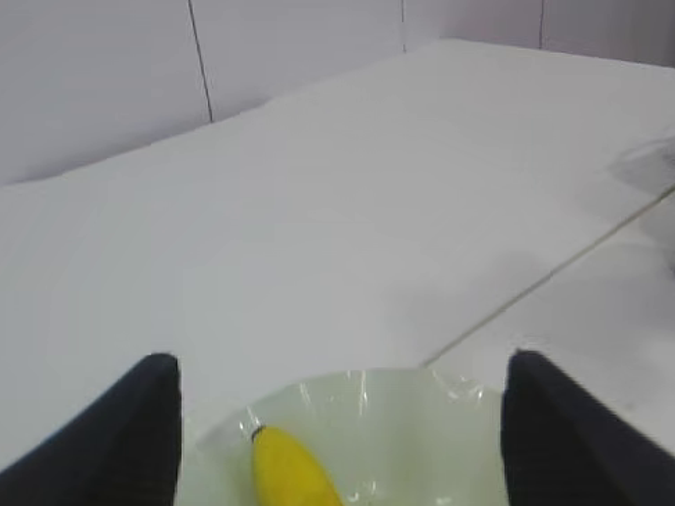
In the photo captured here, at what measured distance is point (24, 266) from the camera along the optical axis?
644mm

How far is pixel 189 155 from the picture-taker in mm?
856

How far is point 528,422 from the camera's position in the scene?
106 millimetres

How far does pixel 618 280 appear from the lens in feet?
1.759

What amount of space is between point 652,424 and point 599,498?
0.366 meters

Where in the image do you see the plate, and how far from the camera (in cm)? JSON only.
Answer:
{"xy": [440, 426], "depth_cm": 37.0}

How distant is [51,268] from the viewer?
25.02 inches

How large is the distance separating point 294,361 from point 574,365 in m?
0.189

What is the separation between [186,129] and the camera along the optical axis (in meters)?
0.974

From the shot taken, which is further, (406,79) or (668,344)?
(406,79)

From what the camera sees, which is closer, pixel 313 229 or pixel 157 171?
pixel 313 229

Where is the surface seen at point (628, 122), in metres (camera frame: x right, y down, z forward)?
(0.344, -0.155, 0.810)

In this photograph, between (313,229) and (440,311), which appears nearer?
(440,311)

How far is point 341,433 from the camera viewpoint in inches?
14.74

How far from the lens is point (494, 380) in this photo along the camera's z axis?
1.488 feet

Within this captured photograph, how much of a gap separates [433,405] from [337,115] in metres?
0.629

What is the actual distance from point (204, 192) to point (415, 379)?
0.442 metres

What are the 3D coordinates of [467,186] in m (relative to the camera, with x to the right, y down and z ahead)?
(0.134, -0.069, 0.701)
